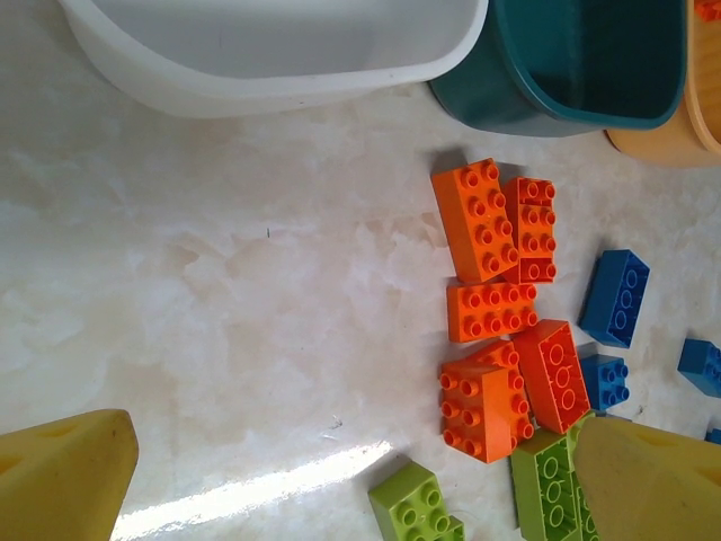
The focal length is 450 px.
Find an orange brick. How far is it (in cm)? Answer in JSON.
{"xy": [471, 202], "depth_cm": 23.8}
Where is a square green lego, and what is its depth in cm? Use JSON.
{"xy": [409, 507], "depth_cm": 21.5}
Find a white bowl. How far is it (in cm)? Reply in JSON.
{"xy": [198, 59], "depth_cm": 18.5}
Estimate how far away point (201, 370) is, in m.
0.188
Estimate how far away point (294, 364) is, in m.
0.210
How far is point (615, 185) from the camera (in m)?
0.342
